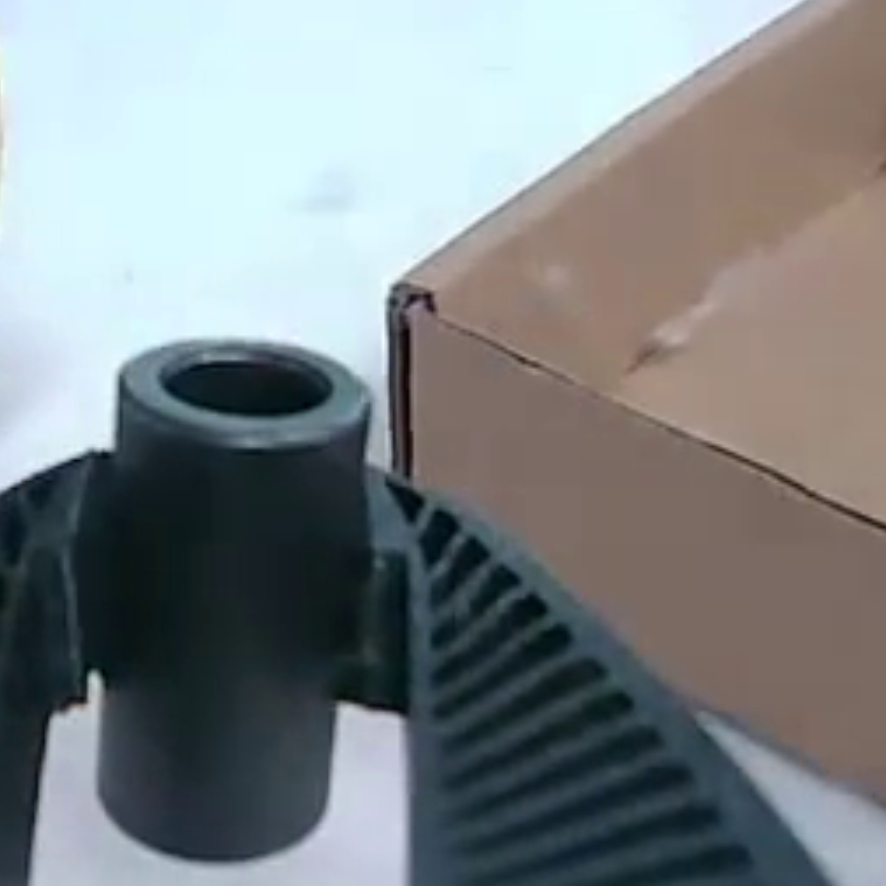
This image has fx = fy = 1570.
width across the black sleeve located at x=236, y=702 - 2.2 centimetres
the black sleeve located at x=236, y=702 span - 4.1 centimetres
